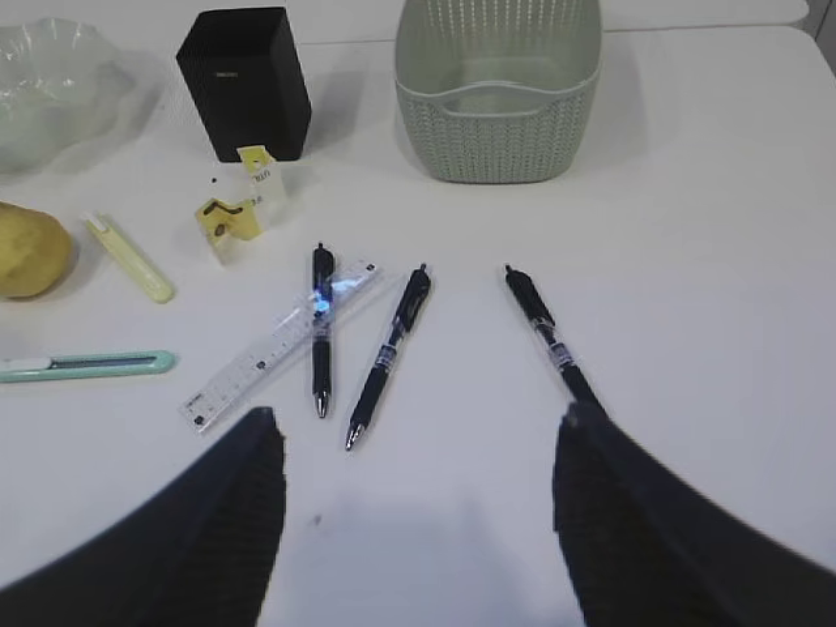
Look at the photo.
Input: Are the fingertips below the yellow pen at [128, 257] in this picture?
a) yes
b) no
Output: a
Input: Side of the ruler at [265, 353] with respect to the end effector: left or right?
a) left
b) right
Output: a
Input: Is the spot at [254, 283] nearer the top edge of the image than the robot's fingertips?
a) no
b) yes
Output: b
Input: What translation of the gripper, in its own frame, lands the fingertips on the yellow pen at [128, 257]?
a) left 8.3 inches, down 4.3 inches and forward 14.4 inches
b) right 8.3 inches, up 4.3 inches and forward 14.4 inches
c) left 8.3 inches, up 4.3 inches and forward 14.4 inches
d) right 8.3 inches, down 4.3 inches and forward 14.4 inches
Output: a
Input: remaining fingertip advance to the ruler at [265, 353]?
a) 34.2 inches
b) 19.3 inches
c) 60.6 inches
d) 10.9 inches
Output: d
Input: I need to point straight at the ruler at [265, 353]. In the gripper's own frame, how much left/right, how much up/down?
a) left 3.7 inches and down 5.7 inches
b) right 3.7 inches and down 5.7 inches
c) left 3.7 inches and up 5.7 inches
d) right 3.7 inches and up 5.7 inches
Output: a
